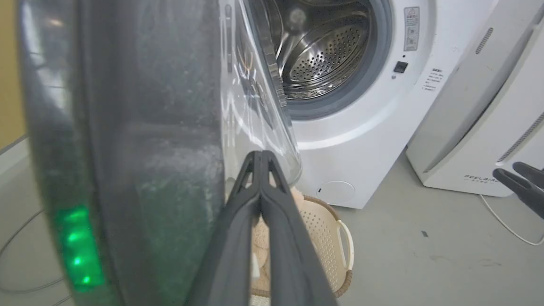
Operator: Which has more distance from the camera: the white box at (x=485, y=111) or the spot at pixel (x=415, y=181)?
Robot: The spot at pixel (x=415, y=181)
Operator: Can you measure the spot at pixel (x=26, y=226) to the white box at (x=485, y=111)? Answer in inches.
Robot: Approximately 53.7in
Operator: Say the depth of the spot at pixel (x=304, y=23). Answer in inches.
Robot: Approximately 29.5in
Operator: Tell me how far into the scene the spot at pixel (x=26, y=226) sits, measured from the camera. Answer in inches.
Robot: Approximately 22.8in
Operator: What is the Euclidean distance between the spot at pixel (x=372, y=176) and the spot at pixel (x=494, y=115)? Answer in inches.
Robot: Approximately 16.5in
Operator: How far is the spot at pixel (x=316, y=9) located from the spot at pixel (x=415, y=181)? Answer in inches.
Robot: Approximately 29.8in
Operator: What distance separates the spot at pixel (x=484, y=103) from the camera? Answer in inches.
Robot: Approximately 27.0in
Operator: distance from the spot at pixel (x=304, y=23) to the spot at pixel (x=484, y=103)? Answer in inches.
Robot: Approximately 24.2in
